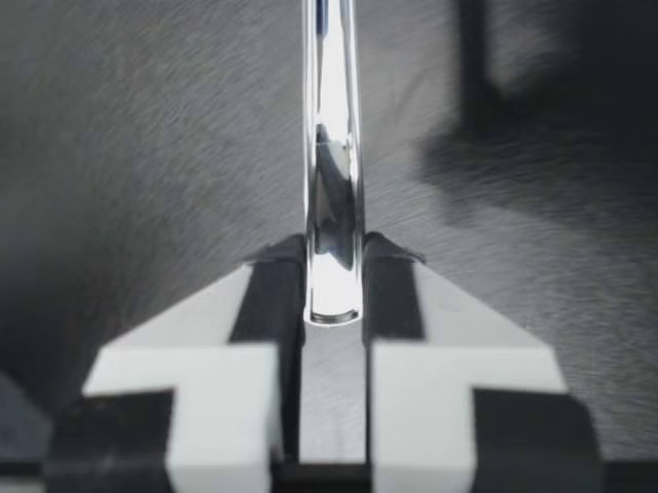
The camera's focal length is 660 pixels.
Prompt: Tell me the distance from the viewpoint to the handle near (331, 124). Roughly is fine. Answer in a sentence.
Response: From where the picture was taken, the handle near (331, 124) is about 123 mm away.

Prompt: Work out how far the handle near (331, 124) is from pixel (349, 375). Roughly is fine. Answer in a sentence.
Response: Pixel (349, 375) lies at a distance from the handle near (331, 124) of about 121 mm.

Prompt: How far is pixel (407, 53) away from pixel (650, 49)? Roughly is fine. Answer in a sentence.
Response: A string stretched from pixel (407, 53) to pixel (650, 49) would measure 55 mm.

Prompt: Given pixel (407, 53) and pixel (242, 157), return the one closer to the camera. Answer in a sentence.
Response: Of pixel (407, 53) and pixel (242, 157), the camera is closer to pixel (407, 53).

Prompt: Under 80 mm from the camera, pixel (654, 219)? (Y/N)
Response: N

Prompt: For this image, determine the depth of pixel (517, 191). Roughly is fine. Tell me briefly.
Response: The depth at pixel (517, 191) is 165 mm.

